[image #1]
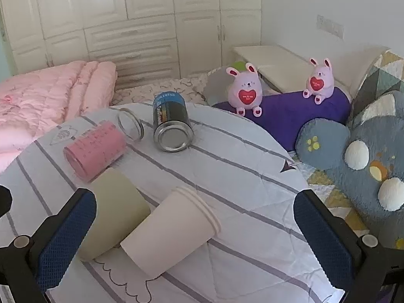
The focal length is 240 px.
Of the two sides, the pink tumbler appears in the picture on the left.
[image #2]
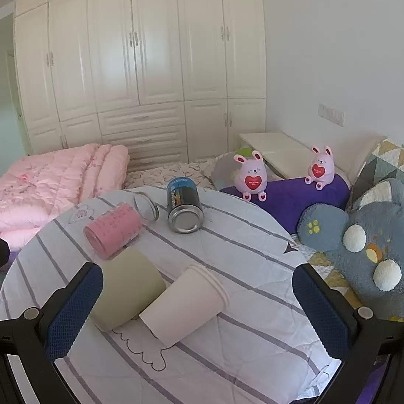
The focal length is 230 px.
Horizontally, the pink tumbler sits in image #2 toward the left.
